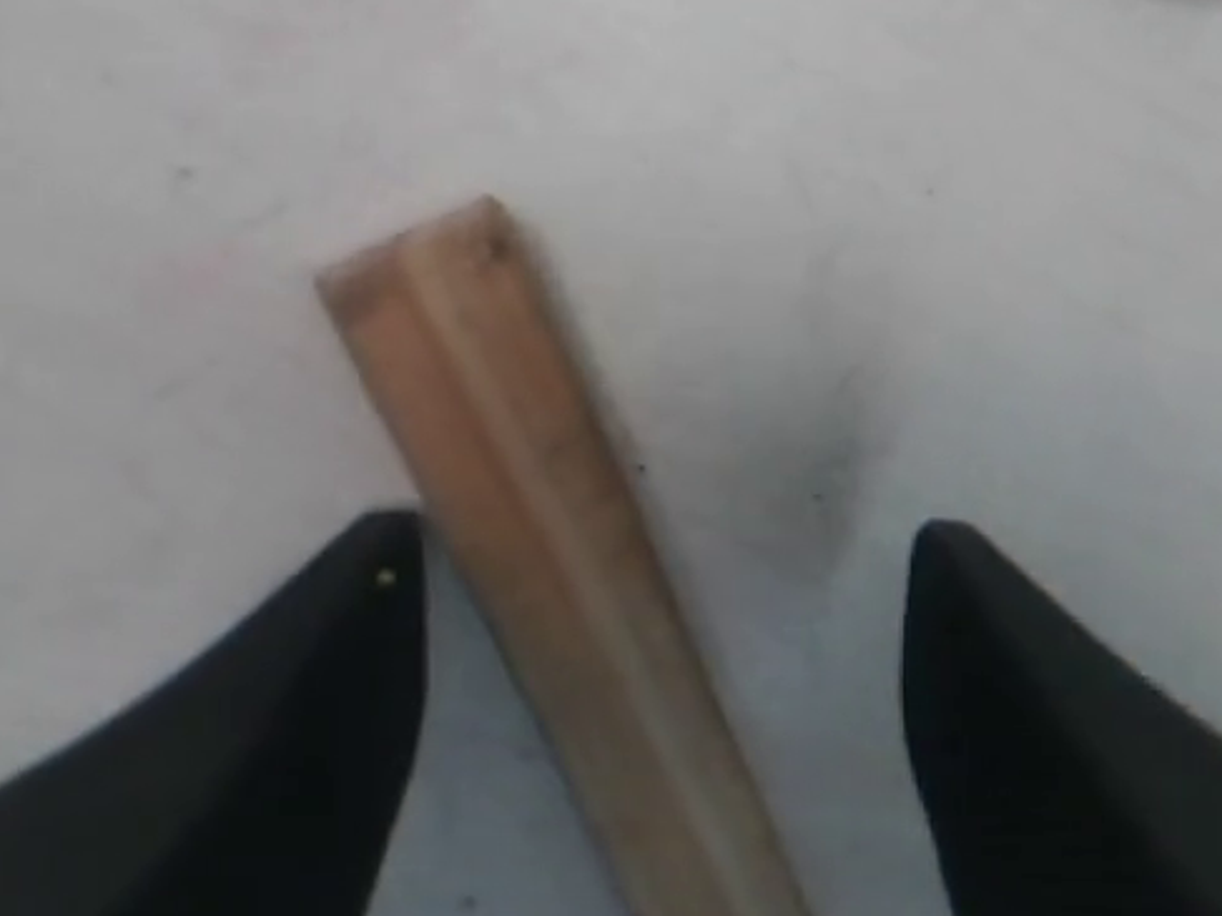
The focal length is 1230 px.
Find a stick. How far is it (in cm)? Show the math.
Pixel: (467, 370)
Edges: (497, 636), (655, 561)
Span in the image = √((655 - 497)² + (636 - 561)²) = 175 px
Actual span ≈ 1.7 cm
Depth = focal length × actual span / span in the image = 1230 × 1.7 / 175 = 11.9 cm
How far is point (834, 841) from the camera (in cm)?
14.9
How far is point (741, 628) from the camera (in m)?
0.14
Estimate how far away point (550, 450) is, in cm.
11.6
